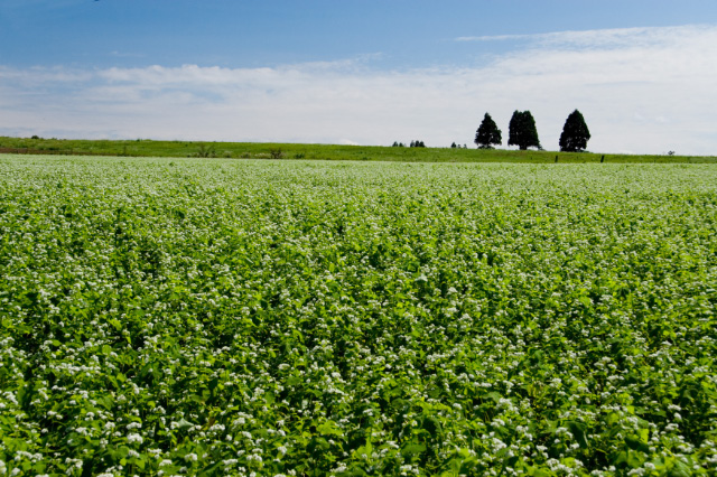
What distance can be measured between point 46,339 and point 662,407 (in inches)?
414

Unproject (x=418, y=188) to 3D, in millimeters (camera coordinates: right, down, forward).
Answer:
(3457, -2876, 28922)

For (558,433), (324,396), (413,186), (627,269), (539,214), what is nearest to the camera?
(558,433)

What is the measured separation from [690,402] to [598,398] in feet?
3.99

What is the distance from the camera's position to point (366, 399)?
7.48m

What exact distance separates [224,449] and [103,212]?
14.6 metres

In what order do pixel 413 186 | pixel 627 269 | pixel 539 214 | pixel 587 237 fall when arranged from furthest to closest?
pixel 413 186 > pixel 539 214 > pixel 587 237 > pixel 627 269

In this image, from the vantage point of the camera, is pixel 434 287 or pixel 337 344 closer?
pixel 337 344

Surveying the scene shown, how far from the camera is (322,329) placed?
9.91 metres

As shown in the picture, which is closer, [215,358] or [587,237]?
[215,358]

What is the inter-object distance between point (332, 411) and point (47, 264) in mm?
9964

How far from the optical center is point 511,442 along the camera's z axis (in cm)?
644

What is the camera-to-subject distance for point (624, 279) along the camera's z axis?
13.6 meters

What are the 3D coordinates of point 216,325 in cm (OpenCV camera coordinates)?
(-289, 177, 1023)

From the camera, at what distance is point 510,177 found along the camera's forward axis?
3938 cm

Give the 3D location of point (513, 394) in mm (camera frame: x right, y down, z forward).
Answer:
(2543, 2562, 8219)

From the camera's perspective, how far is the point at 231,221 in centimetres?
1867

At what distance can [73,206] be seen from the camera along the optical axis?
19391mm

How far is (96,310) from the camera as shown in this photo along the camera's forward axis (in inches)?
406

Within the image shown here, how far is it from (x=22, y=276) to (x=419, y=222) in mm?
12901

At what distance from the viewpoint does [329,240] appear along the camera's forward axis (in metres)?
16.5

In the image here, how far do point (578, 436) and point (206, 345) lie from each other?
644cm

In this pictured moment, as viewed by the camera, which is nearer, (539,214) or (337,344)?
(337,344)
